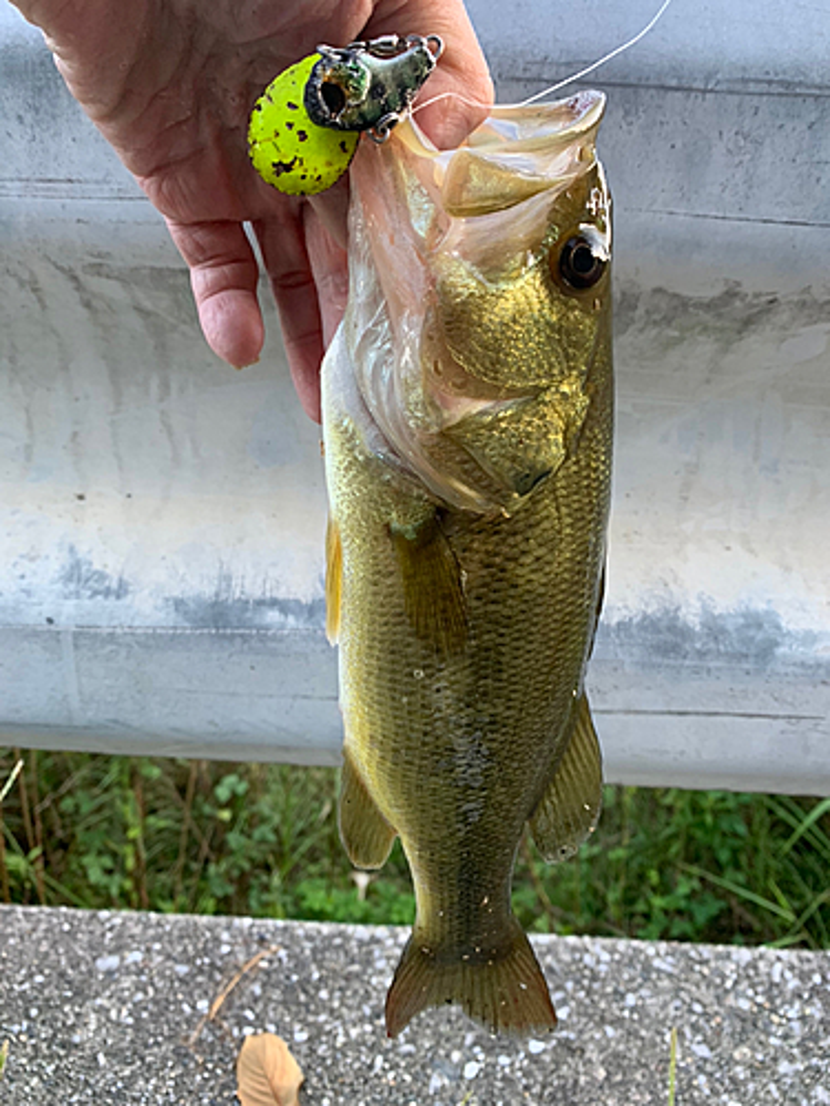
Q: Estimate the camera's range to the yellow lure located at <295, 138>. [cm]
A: Approx. 42.4 centimeters
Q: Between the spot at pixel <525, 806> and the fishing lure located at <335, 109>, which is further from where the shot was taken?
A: The spot at pixel <525, 806>
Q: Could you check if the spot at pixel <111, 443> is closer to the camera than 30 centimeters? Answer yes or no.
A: No
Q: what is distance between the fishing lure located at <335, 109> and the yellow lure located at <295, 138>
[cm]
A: Approx. 1.8 centimeters
